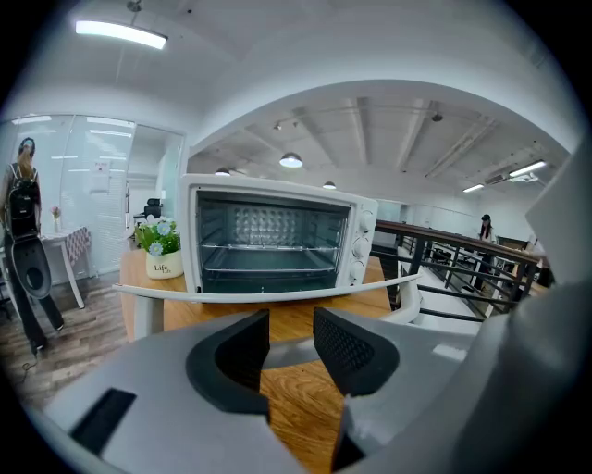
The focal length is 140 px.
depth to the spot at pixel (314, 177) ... 19.2 feet
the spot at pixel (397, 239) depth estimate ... 17.6 feet
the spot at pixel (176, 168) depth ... 6.7 feet
